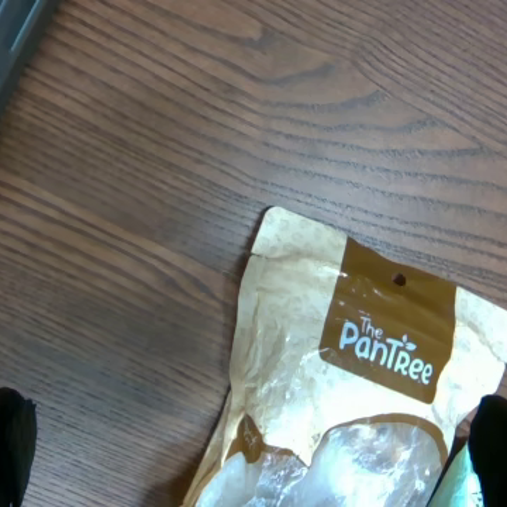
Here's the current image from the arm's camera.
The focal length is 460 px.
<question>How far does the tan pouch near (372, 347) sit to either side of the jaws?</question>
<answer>Probably 6.0 centimetres to the right.</answer>
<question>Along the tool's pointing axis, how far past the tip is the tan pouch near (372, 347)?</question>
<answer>10.4 centimetres more.</answer>
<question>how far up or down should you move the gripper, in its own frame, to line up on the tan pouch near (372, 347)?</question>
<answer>You'd move 6.2 centimetres down.</answer>
